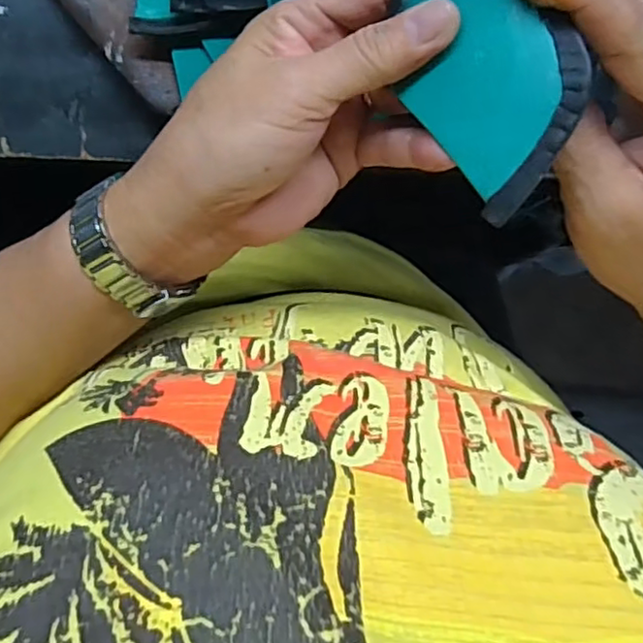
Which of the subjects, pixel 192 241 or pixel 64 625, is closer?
pixel 64 625

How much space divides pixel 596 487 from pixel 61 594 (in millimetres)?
164

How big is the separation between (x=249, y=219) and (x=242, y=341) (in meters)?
0.061

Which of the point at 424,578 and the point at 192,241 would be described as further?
the point at 192,241

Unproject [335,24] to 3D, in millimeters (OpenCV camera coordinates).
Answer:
(5, -107, 209)

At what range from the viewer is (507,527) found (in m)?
0.217

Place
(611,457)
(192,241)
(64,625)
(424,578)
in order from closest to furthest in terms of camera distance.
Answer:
(64,625), (424,578), (192,241), (611,457)

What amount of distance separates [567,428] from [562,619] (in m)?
0.072

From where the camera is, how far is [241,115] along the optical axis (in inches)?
7.72

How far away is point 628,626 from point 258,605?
0.098 meters

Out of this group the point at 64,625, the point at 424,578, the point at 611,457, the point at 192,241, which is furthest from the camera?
the point at 611,457

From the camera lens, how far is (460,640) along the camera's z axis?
0.190 m

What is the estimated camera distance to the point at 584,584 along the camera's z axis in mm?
209

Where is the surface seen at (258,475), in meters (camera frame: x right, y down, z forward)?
(-0.021, 0.042, 0.205)

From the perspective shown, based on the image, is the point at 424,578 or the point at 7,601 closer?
the point at 7,601

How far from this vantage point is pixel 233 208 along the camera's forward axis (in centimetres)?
21.3

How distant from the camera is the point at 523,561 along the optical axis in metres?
0.210

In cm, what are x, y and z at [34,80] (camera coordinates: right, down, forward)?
(-14.8, -12.3, 28.5)

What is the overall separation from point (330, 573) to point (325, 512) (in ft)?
0.057

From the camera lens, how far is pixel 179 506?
0.639 ft

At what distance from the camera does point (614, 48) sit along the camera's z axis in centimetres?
18.8

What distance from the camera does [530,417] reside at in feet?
0.826

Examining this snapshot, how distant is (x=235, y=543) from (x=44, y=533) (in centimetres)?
5.4
